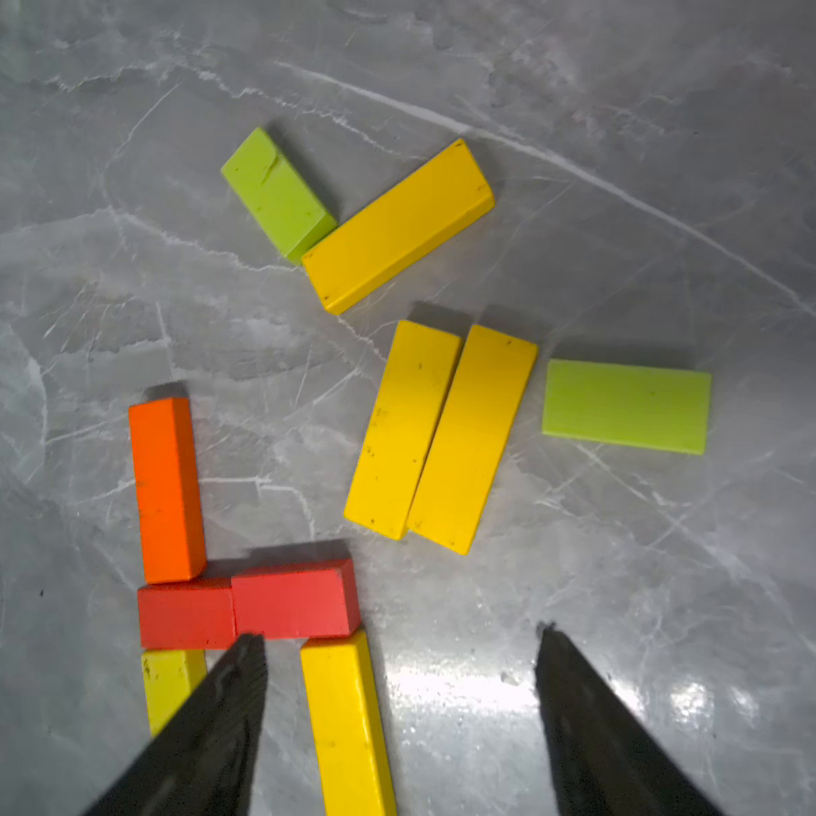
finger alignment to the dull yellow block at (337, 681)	23 millimeters left; 117 millimeters down
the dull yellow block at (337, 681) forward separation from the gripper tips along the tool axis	73 millimeters
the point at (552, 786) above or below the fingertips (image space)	below
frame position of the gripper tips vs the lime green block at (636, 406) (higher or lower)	lower
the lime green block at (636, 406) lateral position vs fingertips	100 millimeters right
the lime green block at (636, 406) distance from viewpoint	184 millimeters
